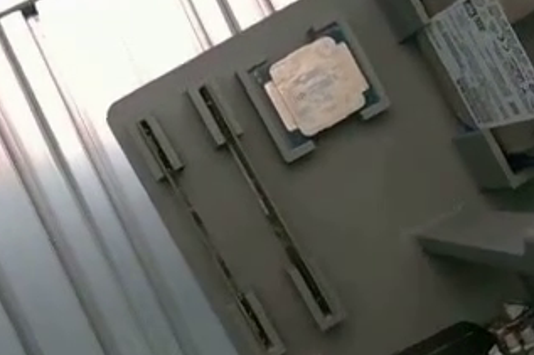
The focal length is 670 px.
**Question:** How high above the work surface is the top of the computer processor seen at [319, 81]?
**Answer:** Its top is 2.4 cm up.

